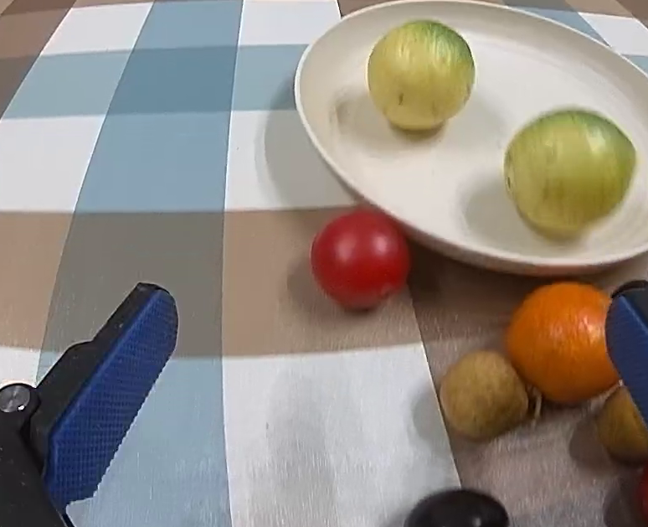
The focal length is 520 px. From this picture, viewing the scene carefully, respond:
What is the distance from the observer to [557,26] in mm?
304

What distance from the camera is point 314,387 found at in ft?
0.613

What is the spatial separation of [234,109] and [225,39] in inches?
3.29

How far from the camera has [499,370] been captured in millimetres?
160

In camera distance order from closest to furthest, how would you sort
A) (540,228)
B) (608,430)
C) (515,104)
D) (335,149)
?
(608,430) → (540,228) → (335,149) → (515,104)

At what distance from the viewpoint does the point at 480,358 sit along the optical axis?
6.54 inches

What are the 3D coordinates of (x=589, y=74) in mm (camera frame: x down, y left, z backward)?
(-118, -174, -288)

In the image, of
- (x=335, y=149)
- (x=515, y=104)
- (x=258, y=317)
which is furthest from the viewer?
(x=515, y=104)

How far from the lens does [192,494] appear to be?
0.523 feet

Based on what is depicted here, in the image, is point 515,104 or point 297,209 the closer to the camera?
point 297,209

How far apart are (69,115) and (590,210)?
0.936 ft

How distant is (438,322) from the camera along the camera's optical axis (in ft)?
0.672

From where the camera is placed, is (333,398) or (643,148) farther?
(643,148)

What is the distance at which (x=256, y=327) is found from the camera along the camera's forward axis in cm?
20.1

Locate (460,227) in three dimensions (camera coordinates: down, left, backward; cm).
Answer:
(-1.6, -6.2, -22.8)

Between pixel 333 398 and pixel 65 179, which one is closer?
pixel 333 398

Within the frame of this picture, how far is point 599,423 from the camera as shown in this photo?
162 millimetres

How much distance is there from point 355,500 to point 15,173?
22.9 cm

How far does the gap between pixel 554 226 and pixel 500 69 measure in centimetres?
14.7

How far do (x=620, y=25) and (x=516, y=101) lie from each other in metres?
0.220

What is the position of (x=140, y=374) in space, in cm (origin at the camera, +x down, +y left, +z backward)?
(2.4, 3.7, -10.0)

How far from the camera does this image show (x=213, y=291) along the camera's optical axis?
0.210m

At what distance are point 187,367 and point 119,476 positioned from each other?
2.00 inches
